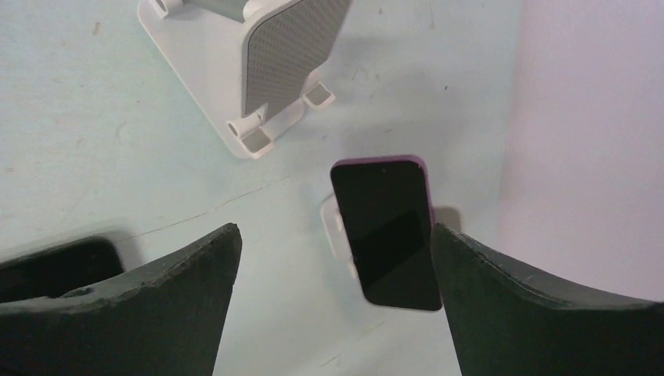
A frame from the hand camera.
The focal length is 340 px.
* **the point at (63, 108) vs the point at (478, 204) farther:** point at (478, 204)
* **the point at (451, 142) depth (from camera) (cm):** 39.5
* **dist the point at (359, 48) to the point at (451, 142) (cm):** 17.2
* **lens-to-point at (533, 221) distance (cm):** 47.6
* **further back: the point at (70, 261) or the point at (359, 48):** point at (359, 48)
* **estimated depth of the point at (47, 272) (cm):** 18.1
